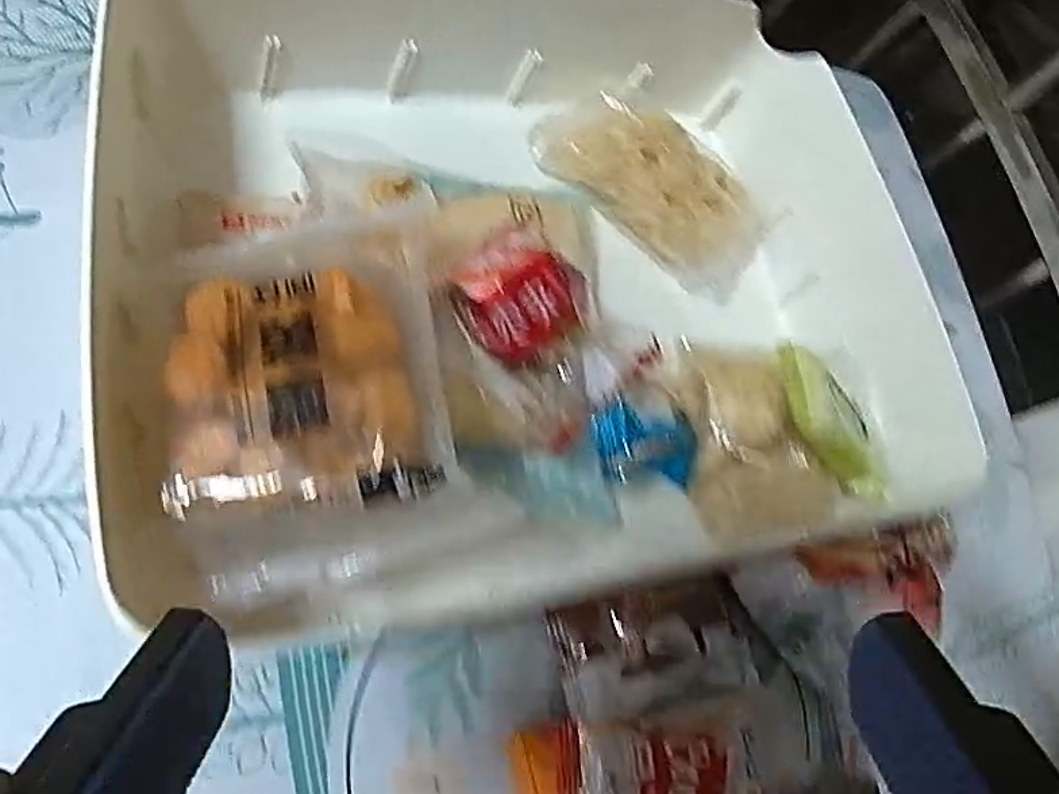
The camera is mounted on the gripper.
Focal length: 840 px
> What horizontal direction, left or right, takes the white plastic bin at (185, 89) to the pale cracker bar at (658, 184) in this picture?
Right.
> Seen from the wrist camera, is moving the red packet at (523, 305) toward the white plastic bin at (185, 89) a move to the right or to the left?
Left.
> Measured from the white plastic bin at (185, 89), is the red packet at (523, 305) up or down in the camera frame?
Down.
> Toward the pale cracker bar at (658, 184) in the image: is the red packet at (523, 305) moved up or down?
Up.
